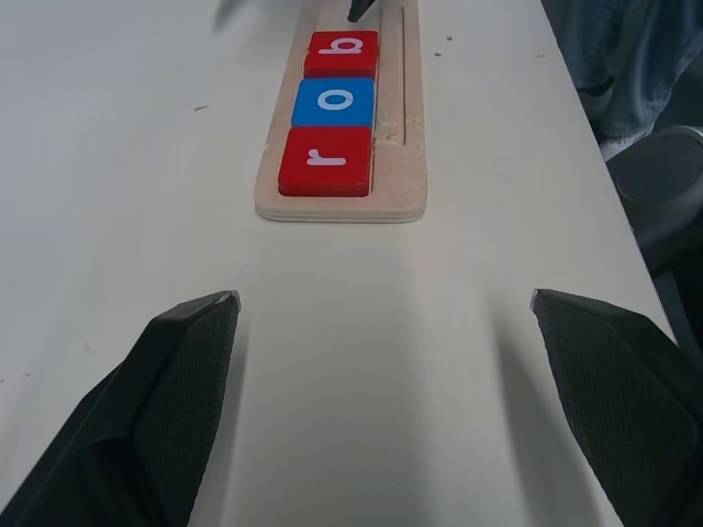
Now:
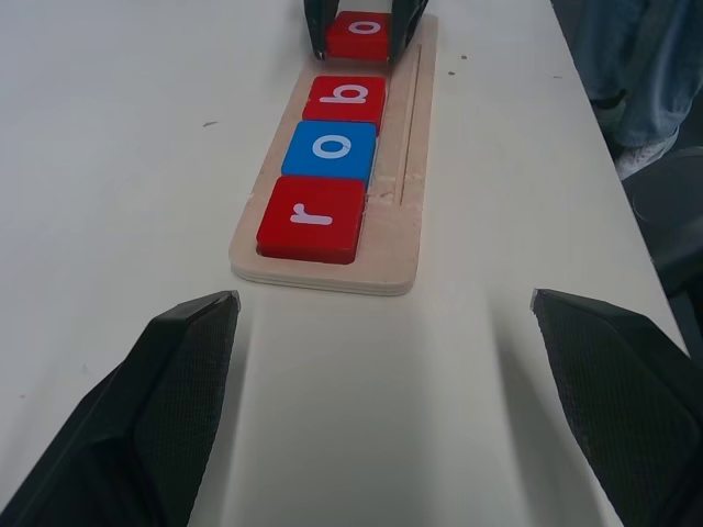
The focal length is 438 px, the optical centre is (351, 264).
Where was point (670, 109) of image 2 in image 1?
[651, 98]
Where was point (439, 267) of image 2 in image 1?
[447, 201]
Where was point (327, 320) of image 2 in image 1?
[346, 246]
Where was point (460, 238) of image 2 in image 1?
[465, 178]
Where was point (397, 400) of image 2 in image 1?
[413, 311]
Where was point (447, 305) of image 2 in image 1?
[456, 233]
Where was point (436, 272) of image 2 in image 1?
[445, 206]
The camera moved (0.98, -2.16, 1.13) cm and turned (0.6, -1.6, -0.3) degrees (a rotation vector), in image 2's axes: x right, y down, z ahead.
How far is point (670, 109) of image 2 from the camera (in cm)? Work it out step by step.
Same point in image 1: (651, 98)
Lens distortion: small
Without the rotation = (651, 98) rotated by (-0.6, 1.6, 0.3) degrees = (669, 102)
Parallax in y = 102 - 109 = -7 px, too small to triangulate
Depth by eye ≈ 86.2 cm
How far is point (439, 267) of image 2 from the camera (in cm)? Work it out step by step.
Same point in image 1: (447, 201)
Lens distortion: small
Without the rotation = (447, 201) rotated by (-0.6, 1.6, 0.3) degrees = (460, 206)
Parallax in y = 206 - 267 = -61 px
Pixels from centre = 206 - 264 = -58 px
Depth = (focal length × move down - pixels from centre × move ahead) / parallax = (438 × (-2.16) - (-58) × 1.13) / (-61) = (-946.08 - (-65.54)) / (-61) = -880.54 / (-61) = 14.4 cm
